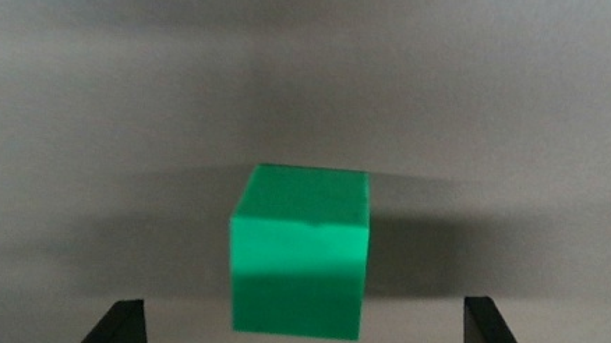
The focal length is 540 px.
What's the green cube's width?
Roughly 0.036 m

